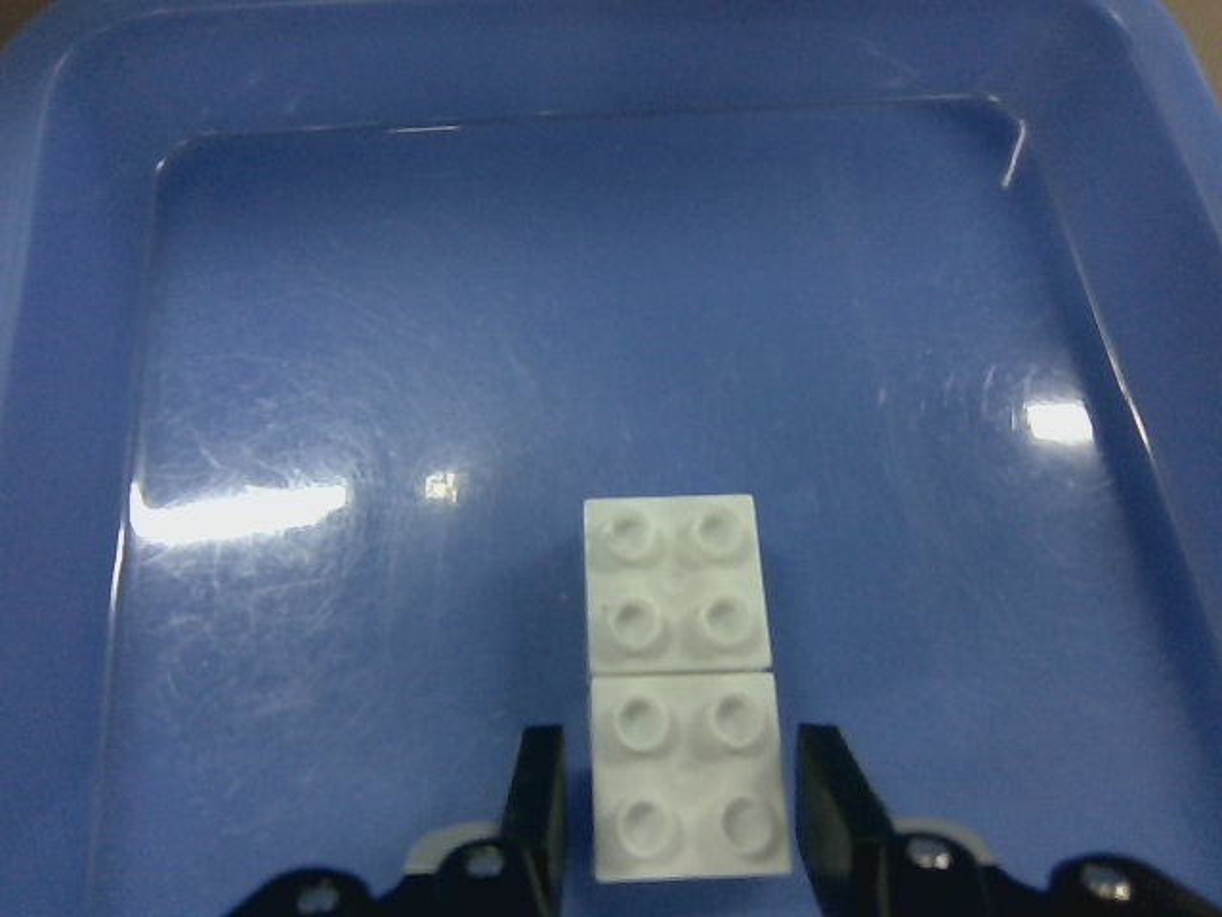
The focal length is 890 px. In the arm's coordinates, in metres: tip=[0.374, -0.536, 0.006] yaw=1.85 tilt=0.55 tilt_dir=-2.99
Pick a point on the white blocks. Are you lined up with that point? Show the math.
White blocks: at (678, 631)
Where the gripper would land: (680, 778)
Offset right in the picture: about -0.001 m
Offset up in the picture: about 0.023 m
Picture right, in the arm's axes = (cos(yaw), sin(yaw)) = (cos(1.85), sin(1.85)) = (-0.276, 0.961)
Picture up, in the arm's axes = (-sin(yaw), cos(yaw)) = (-0.961, -0.276)
Move = offset right * picture right + offset up * picture up = -0.001 * (-0.276, 0.961) + 0.023 * (-0.961, -0.276) = (-0.022, -0.007) m
Target = tip + move = (0.374, -0.536) + (-0.022, -0.007) = (0.352, -0.543) m
Length of the move = sqrt((-0.022)^2 + (-0.007)^2) = 0.023 m
Lined up (within 0.02 m)? 0.023 >= 0.02, so no
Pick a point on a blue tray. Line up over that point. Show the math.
Blue tray: at (344, 342)
Where the gripper would land: (680, 778)
Offset right in the picture: about -0.069 m
Offset up in the picture: about 0.093 m
Picture right, in the arm's axes = (cos(yaw), sin(yaw)) = (cos(1.85), sin(1.85)) = (-0.276, 0.961)
Picture up, in the arm's axes = (-sin(yaw), cos(yaw)) = (-0.961, -0.276)
Move = offset right * picture right + offset up * picture up = -0.069 * (-0.276, 0.961) + 0.093 * (-0.961, -0.276) = (-0.070, -0.092) m
Target = tip + move = (0.374, -0.536) + (-0.070, -0.092) = (0.304, -0.628) m
Length of the move = sqrt((-0.070)^2 + (-0.092)^2) = 0.116 m
Lined up before the move (within 0.02 m)? 0.116 >= 0.02, so no
